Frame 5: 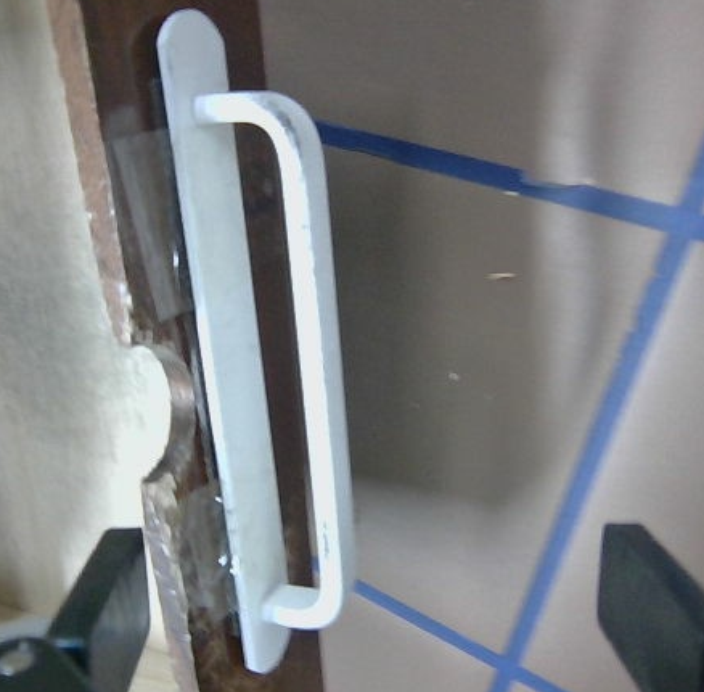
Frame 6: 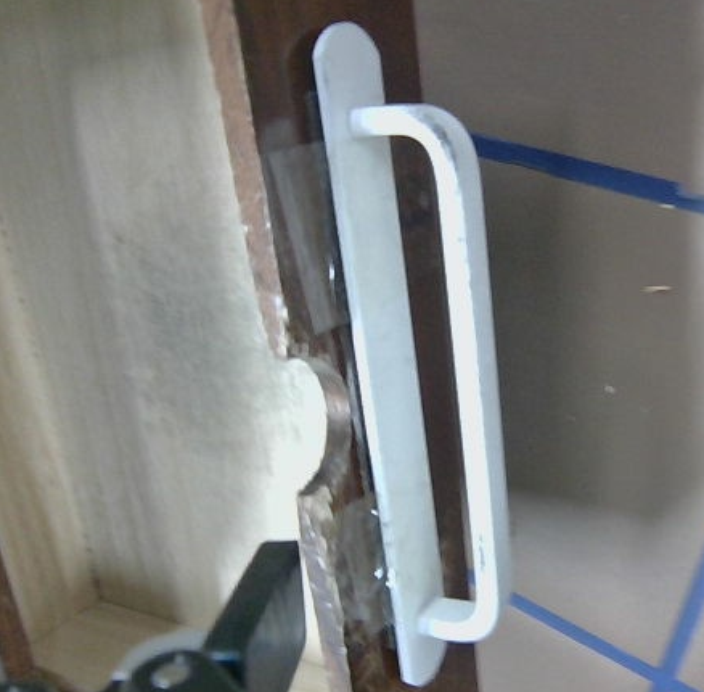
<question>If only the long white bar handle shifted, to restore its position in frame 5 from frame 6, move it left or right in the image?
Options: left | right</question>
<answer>left</answer>
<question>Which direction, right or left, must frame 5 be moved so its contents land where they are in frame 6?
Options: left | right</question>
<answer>right</answer>
